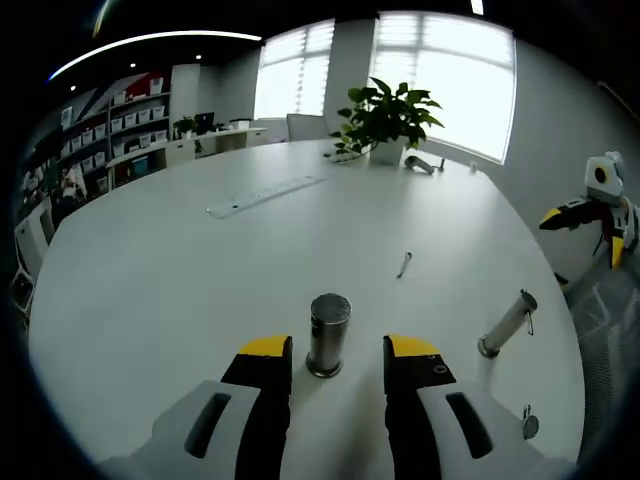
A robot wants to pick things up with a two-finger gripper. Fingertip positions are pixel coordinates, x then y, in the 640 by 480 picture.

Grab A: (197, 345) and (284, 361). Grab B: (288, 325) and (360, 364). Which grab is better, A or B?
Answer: B

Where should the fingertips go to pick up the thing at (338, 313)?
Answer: [[287, 355], [358, 321]]

